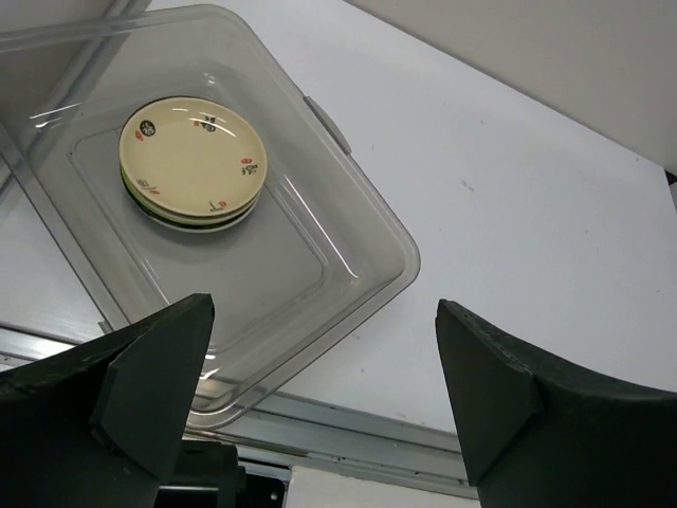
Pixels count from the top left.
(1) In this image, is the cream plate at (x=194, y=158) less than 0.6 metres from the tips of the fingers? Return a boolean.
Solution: true
